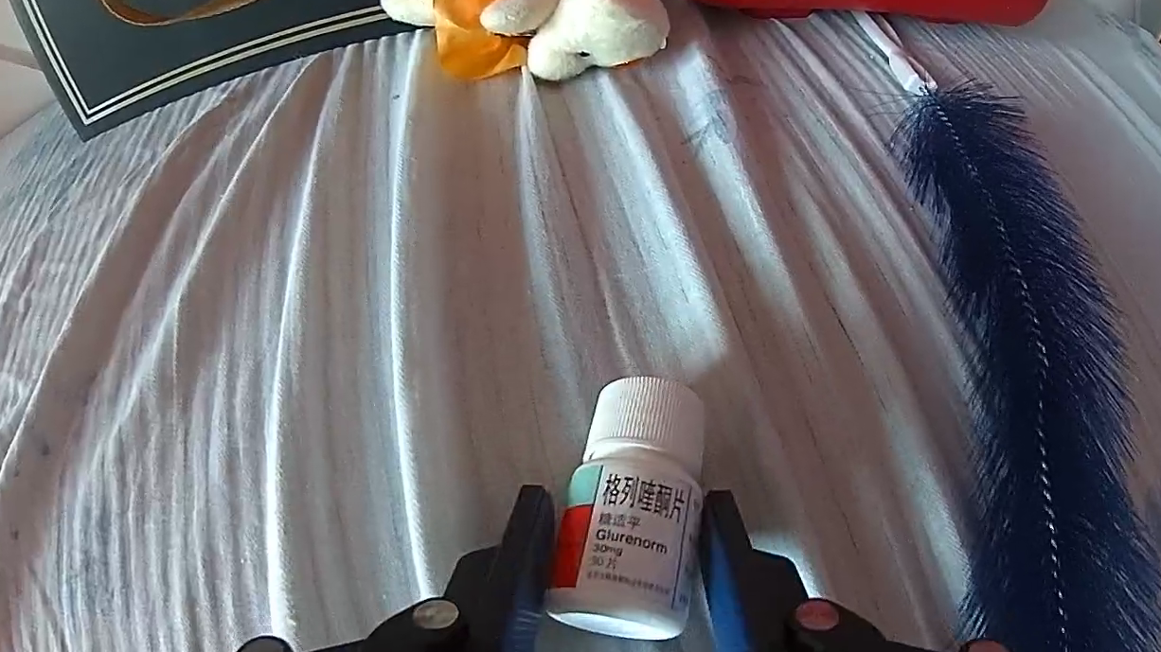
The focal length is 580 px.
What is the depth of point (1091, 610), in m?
0.114
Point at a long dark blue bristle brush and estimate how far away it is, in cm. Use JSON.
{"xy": [1039, 380], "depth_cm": 14.8}
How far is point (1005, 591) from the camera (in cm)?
11.6
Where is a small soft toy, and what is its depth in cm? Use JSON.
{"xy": [565, 16], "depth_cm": 18.1}
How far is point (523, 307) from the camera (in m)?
0.153
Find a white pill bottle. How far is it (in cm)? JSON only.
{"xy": [632, 522], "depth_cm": 10.5}
